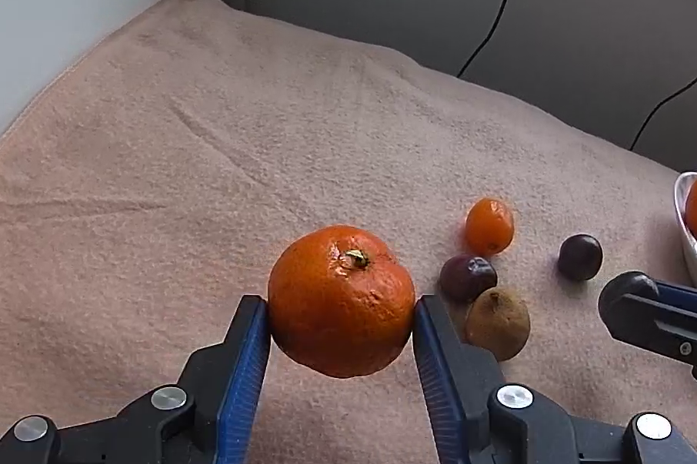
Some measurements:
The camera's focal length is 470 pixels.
- How broad is the mandarin (metres)? Answer in JSON.
- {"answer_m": 0.037}
- How much distance separates the camera from the peach towel (metres)? Answer in JSON.
- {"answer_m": 0.175}
- Which is farther from the spot the photo was taken from, the floral bowl or the mandarin? Answer in JSON.
- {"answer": "floral bowl"}
